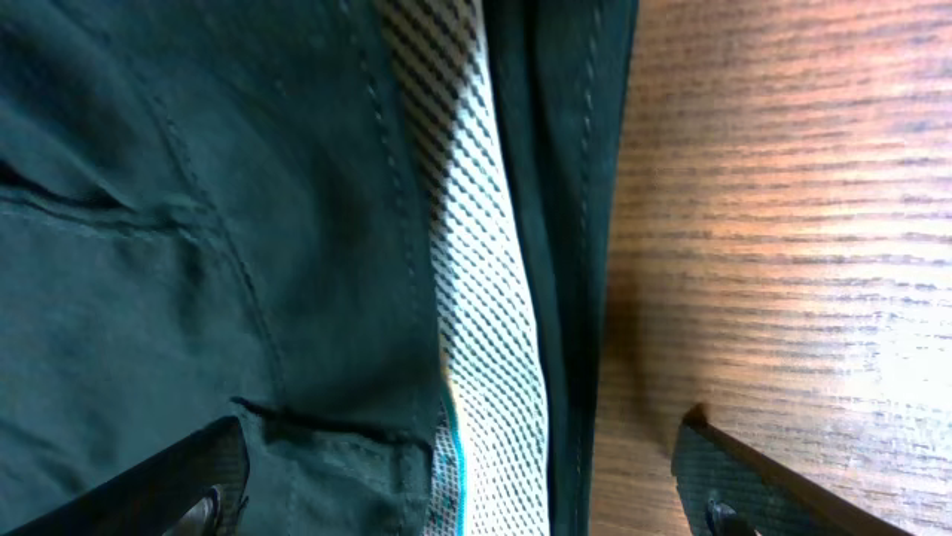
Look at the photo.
Centering the tool tip on the dark fabric @ (560,42) calls for a sideways translation of 13 millimetres right.
For the fingertips to be even with the black garment @ (216,277), the arm must advance 25 millimetres.
Relative to my fingers, the black garment @ (216,277) is on my left.
